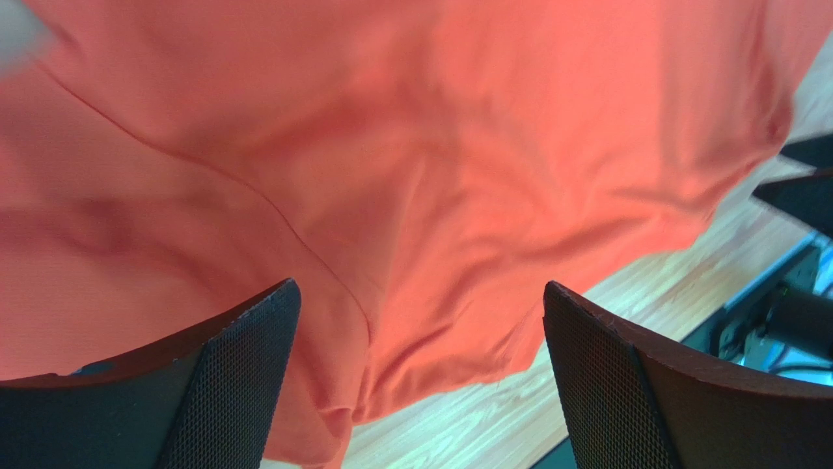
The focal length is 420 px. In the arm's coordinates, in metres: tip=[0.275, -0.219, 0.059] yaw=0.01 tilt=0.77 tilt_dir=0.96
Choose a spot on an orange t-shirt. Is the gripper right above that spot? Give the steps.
Orange t-shirt: pixel (429, 154)
Spot straight below the gripper: (362, 251)
Error right in the image ≈ 0.034 m
Error up in the image ≈ 0.044 m
Image right, in the arm's axes = (cos(yaw), sin(yaw)) = (cos(0.01), sin(0.01)) = (1.000, 0.010)
Image up, in the arm's axes = (-sin(yaw), cos(yaw)) = (-0.010, 1.000)
Move = error right × image right + error up × image up = 0.034 × (1.000, 0.010) + 0.044 × (-0.010, 1.000) = (0.034, 0.044) m
Goal = tip + move = (0.275, -0.219) + (0.034, 0.044) = (0.309, -0.175) m
Length of the move = √(0.034² + 0.044²) = 0.056 m
Lined up (within 0.02 m)? 0.056 ≥ 0.02, so no
